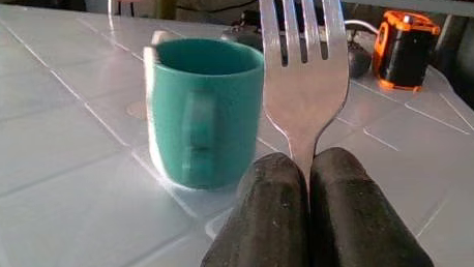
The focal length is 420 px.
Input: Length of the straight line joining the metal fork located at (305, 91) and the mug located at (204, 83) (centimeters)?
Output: 14.5 cm
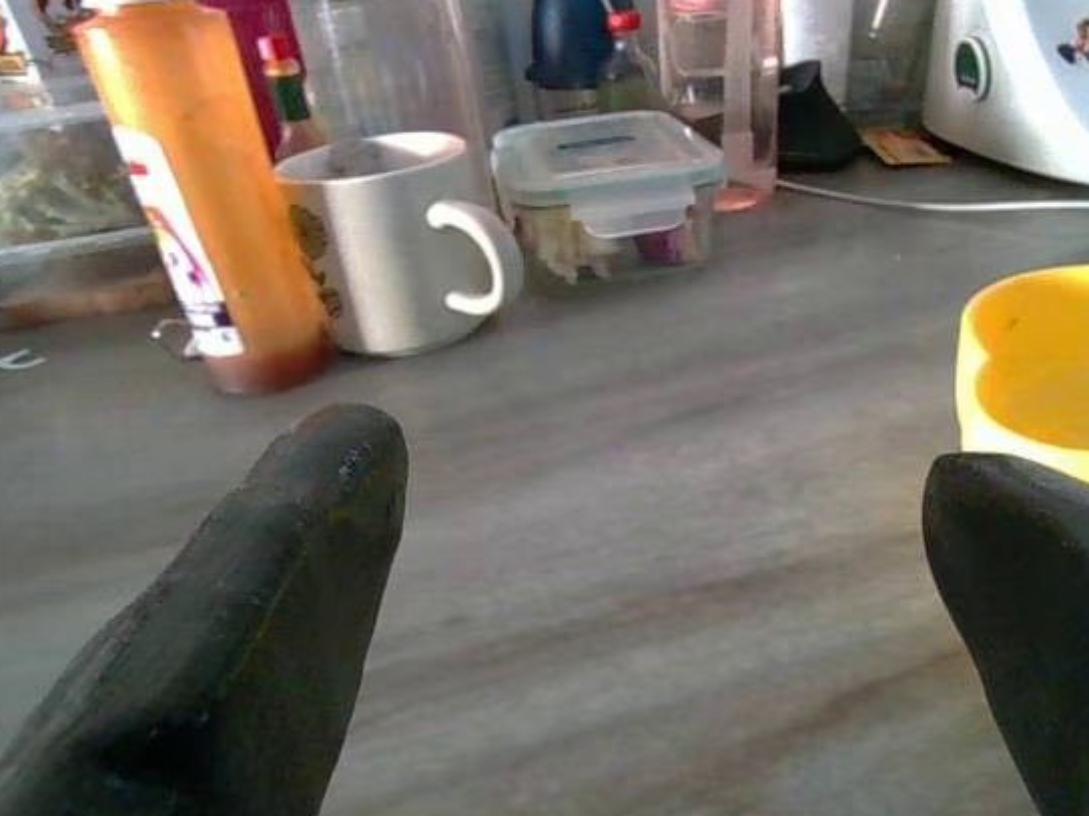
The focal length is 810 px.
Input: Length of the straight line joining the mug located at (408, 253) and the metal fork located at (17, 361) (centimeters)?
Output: 22.5 cm
